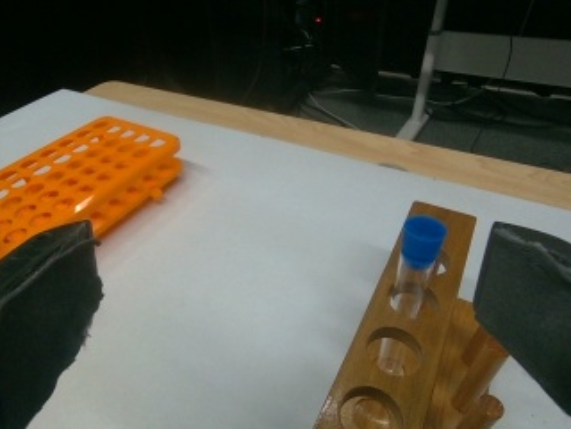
1. How far does the camera sit from the blue cap near column 423, row 238 (m)? Leave out the unit.
0.153
2. Give an estimate of the distance between the orange rack near column 106, row 168 and the blue cap near column 423, row 238. Report lengths in m. Leave out the unit.
0.293
3. I need the width of the blue cap near column 423, row 238. Report lengths in m. Leave out the unit.
0.014
4. Along whichever side is longest, how long is the blue cap near column 423, row 238 (m)? Leave out the unit.
0.022
